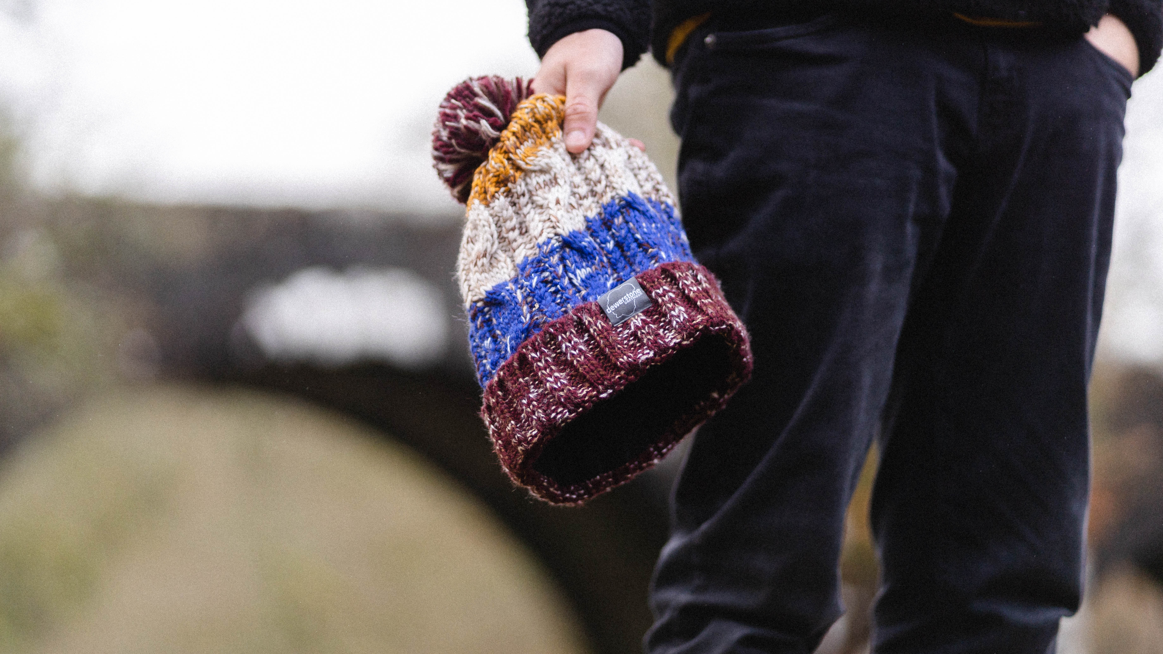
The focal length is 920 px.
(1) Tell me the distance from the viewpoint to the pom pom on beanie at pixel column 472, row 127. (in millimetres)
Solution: 685 mm, roughly.
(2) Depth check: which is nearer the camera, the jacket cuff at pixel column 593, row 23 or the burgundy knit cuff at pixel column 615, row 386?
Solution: Going with the burgundy knit cuff.
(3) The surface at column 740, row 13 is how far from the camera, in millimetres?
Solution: Estimated at 695 mm.
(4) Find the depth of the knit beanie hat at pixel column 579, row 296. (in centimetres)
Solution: That's 63.0 cm.
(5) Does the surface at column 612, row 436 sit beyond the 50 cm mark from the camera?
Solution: Yep.
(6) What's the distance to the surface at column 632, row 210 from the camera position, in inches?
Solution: Looks like 26.0 in.
